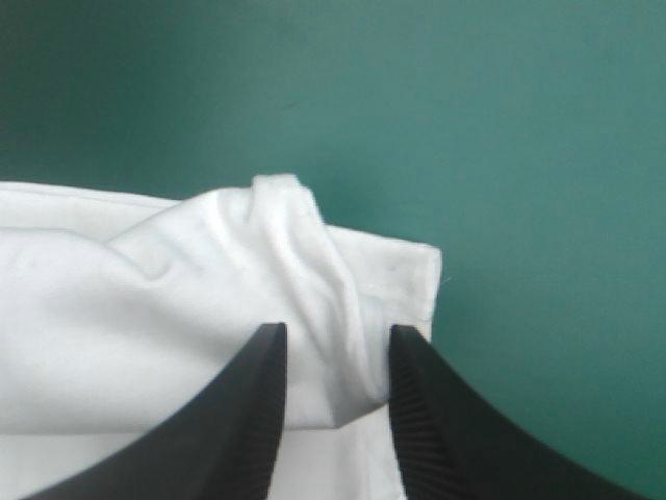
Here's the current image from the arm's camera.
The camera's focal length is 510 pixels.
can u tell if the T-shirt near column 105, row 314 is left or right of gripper Looks like left.
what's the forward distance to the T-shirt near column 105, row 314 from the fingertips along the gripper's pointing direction Still 6 mm.
